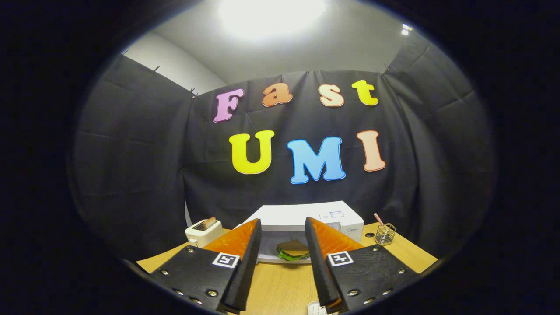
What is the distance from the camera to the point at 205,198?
94.9 cm

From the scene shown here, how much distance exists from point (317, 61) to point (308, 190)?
2.405 m

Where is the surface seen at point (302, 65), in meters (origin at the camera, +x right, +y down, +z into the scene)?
(0.332, -1.957, 1.917)

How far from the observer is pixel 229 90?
1.103 meters

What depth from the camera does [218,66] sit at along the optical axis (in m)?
1.808

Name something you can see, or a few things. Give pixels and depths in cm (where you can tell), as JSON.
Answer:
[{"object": "wooden table", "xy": [280, 284]}, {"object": "sandwich", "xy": [292, 250], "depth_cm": 44.8}, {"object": "white microwave", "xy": [306, 215]}, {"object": "small dark disc", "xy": [369, 235], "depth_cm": 57.8}, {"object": "small cream toaster", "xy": [202, 232], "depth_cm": 47.9}]

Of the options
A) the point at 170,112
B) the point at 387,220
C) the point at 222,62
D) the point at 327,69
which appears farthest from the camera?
the point at 222,62

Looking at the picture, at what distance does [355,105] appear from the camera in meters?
0.884

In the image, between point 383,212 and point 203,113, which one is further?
point 203,113

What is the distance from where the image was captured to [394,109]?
75.3cm

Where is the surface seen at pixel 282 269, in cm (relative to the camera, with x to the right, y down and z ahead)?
(-0.4, 47.1, 40.5)

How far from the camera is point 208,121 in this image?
106.3cm

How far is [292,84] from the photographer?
994 mm

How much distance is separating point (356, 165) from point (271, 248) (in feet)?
2.391

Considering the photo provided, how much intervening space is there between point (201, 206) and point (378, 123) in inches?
60.01

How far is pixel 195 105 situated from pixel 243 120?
0.632m

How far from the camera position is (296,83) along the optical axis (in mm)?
986

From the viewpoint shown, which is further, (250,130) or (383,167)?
(250,130)
